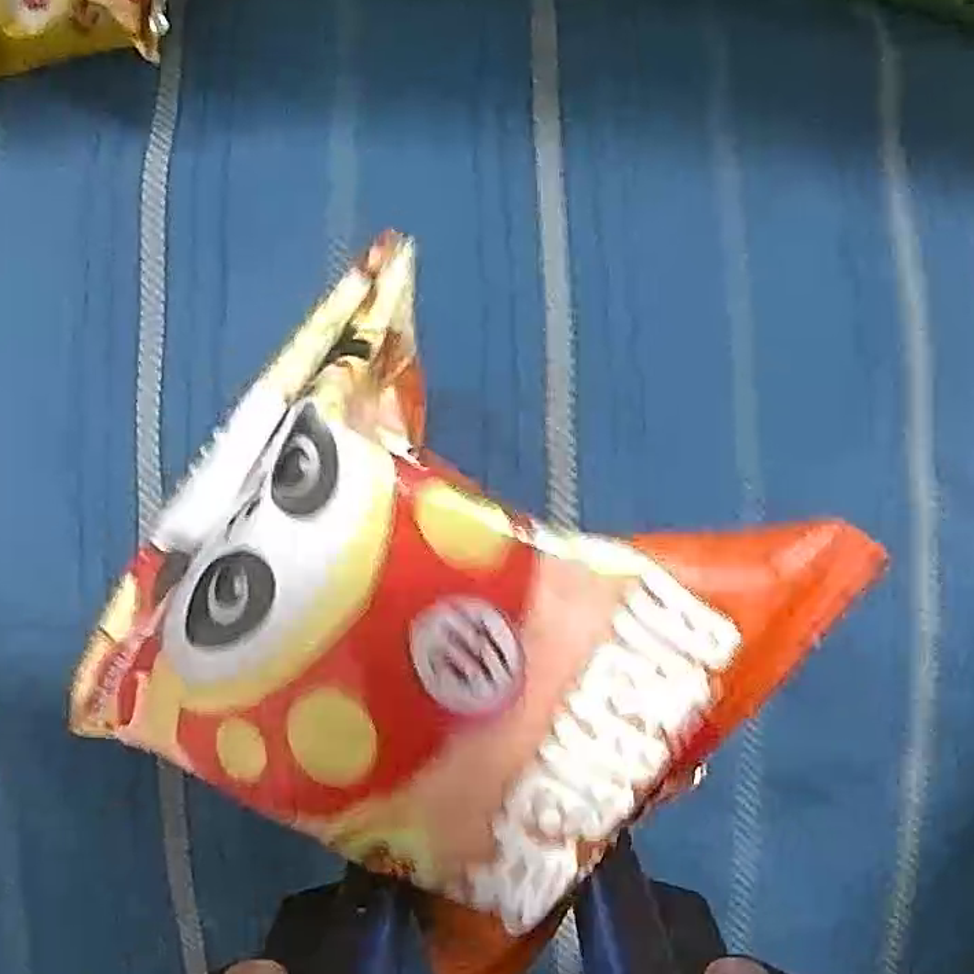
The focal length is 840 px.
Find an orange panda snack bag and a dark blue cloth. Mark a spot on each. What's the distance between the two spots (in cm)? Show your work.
Orange panda snack bag: pixel (452, 690), depth ~ 8.5 cm
Dark blue cloth: pixel (864, 256), depth ~ 13.5 cm
Difference in the image plane ~ 10.3 cm
Depth difference = 13.5 - 8.5 = 5.0 cm
Straight-line distance = sqrt(difference in the image plane**2 + depth difference**2) = sqrt(10.3**2 + 5.0**2) = 11.4 cm
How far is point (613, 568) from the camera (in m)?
0.09
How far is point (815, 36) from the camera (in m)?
0.13
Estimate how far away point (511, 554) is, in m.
0.09
